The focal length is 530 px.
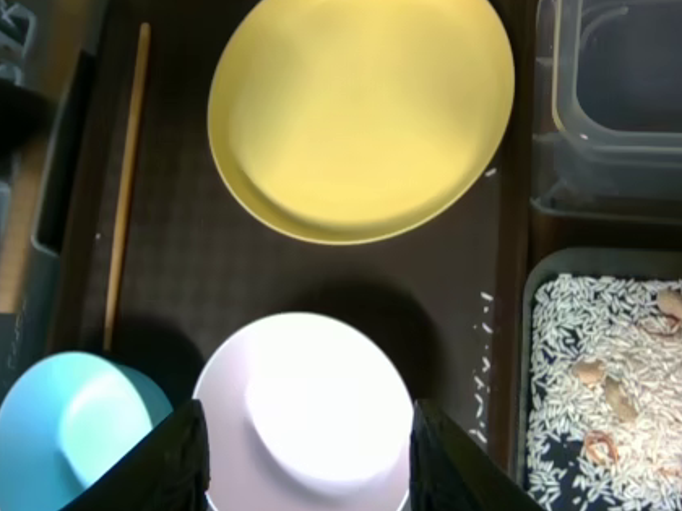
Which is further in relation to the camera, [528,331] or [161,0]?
[161,0]

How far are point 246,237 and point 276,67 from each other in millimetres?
115

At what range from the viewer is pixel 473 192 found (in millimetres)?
305

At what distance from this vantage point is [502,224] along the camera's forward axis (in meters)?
0.298

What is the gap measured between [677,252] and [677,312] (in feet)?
0.098

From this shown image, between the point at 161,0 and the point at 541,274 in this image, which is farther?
the point at 161,0

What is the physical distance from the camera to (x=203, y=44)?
367 millimetres

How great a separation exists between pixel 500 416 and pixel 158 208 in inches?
9.84

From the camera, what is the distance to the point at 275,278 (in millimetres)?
326

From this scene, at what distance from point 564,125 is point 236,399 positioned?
220mm

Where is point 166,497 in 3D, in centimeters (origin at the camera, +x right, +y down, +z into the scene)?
(-2.3, 3.1, 6.7)

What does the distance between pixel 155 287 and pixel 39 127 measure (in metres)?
0.139

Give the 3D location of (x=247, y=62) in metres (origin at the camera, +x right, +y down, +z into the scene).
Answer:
(-0.062, -0.128, 0.345)

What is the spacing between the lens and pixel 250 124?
34.5 cm

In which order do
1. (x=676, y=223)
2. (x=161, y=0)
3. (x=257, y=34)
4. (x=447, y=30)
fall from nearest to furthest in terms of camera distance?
(x=676, y=223) < (x=447, y=30) < (x=257, y=34) < (x=161, y=0)

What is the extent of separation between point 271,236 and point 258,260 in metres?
0.017

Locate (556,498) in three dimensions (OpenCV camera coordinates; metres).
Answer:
(0.105, 0.120, 0.267)

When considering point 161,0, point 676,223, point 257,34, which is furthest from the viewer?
point 161,0

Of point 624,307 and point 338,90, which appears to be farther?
point 338,90

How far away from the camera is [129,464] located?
0.067 metres

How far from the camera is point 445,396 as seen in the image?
0.292m

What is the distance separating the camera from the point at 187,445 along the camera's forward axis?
0.253 ft

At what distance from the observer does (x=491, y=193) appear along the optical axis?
30.2cm
